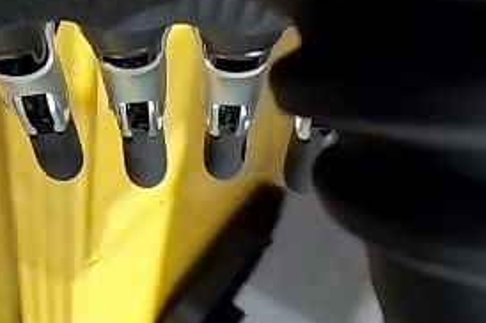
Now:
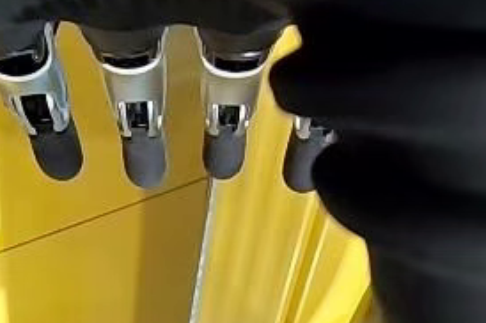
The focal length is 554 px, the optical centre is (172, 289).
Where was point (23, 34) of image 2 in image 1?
on the gripper
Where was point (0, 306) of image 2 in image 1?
out of view
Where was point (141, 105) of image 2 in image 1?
on the gripper
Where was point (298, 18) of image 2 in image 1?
on the gripper
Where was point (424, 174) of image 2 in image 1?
on the gripper
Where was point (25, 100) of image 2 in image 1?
on the gripper
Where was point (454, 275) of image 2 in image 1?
on the gripper
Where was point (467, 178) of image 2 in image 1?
on the gripper
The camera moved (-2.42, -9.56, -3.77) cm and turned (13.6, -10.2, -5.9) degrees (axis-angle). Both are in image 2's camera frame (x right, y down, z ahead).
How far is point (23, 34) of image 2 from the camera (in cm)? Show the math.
Match in image 1: it moves with the camera, so can't triangulate
Depth ≈ 10.0 cm
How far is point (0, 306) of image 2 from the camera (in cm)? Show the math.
Match in image 1: out of view, so can't triangulate
Depth ≈ 57.7 cm
